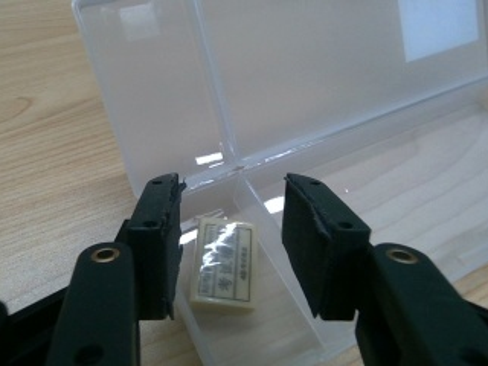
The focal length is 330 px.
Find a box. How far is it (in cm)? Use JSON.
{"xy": [351, 93], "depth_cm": 15.3}
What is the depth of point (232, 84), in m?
0.130
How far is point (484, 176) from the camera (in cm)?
16.8
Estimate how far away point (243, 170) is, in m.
0.136
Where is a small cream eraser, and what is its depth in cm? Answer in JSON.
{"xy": [223, 278], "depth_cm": 11.9}
